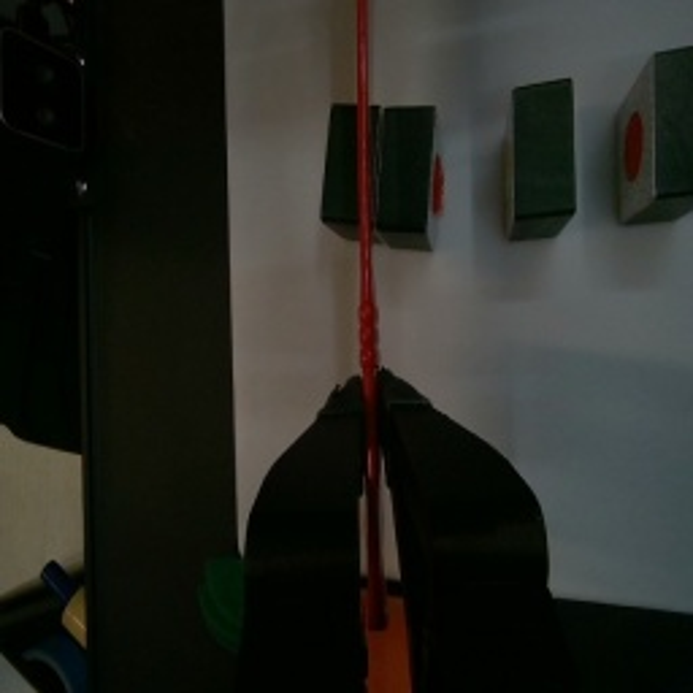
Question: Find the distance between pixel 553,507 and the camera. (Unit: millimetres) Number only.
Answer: 187

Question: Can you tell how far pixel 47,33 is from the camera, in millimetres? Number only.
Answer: 257

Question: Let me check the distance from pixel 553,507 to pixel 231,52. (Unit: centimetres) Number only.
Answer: 24.2

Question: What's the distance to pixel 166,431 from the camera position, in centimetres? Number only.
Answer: 24.9

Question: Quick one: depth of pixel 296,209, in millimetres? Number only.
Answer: 223

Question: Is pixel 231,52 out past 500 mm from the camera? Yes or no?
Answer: No

